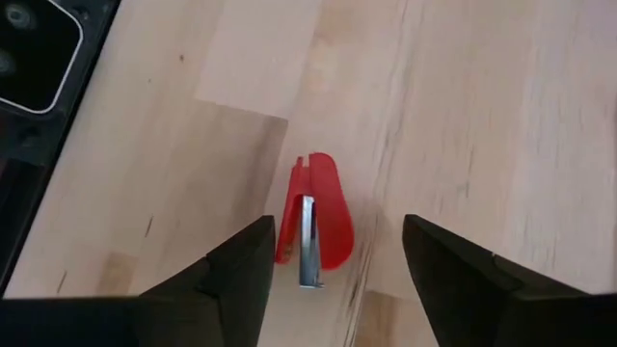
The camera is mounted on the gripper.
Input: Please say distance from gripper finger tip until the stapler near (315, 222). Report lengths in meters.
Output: about 0.014 meters
